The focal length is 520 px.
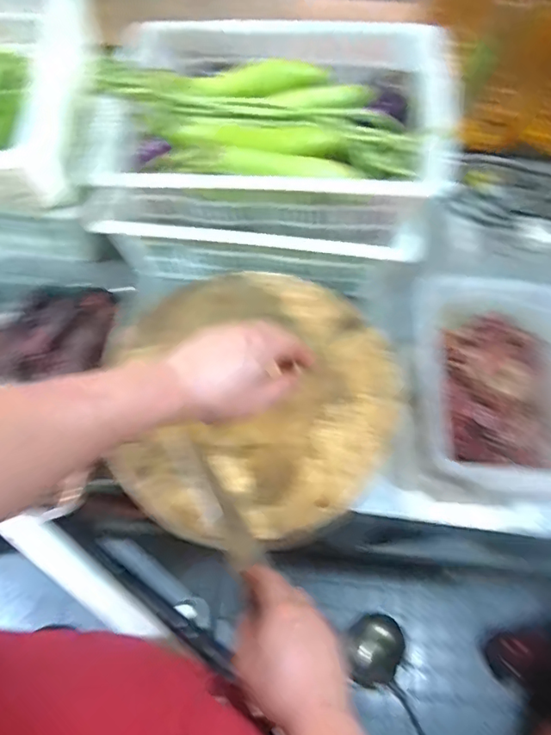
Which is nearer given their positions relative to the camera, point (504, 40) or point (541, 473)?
point (541, 473)

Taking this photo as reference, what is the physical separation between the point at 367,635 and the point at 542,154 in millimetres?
1082

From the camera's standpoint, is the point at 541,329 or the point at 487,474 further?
the point at 541,329

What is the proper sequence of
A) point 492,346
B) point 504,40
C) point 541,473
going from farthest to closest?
point 504,40 → point 492,346 → point 541,473

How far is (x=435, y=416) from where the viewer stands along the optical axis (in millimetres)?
730

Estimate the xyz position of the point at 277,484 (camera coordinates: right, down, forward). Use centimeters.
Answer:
(0.3, 15.2, 67.8)

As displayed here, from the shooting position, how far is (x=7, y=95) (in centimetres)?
76.7

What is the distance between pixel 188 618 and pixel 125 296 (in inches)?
36.37

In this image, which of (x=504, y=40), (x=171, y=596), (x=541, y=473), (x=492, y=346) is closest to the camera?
(x=541, y=473)

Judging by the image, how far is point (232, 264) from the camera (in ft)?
2.825

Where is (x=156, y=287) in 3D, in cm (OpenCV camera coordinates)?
(-21.3, -14.2, 93.1)

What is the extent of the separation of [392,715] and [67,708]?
1309 mm

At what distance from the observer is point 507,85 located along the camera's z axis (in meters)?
1.054

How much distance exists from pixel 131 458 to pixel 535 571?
1.162m

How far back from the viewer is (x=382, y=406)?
0.726 meters

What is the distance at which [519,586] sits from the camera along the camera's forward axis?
1370mm

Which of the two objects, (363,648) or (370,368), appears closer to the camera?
(370,368)

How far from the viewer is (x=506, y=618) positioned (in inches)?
53.29

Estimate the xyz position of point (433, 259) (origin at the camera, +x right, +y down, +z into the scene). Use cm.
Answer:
(32.6, -22.3, 107.7)

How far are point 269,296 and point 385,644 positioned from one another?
743 mm

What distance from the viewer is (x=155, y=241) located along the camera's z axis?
0.840 m

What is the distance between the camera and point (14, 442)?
338 millimetres

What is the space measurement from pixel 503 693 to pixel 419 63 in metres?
1.391
